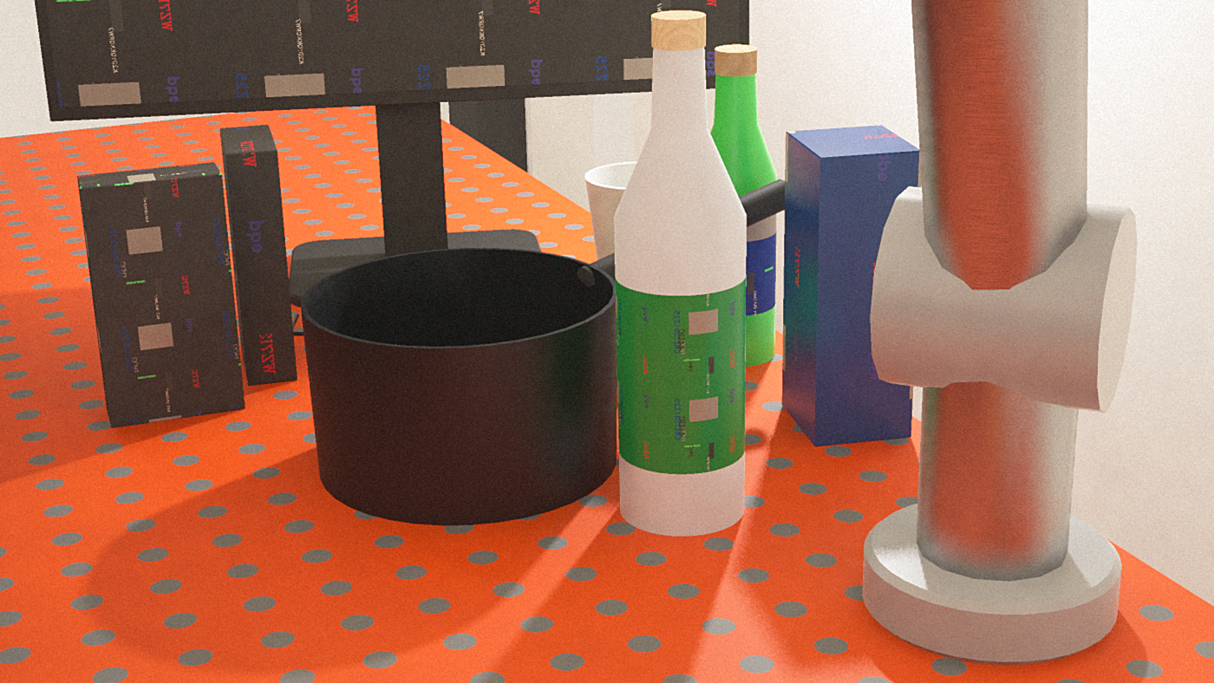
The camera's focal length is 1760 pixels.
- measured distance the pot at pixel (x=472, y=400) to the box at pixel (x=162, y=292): 29 centimeters
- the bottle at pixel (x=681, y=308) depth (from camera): 99 centimeters
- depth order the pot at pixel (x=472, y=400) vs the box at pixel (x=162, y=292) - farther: the box
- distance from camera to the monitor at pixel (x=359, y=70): 147 centimeters
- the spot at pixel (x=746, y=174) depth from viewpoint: 126 centimeters
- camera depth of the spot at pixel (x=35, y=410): 125 centimeters
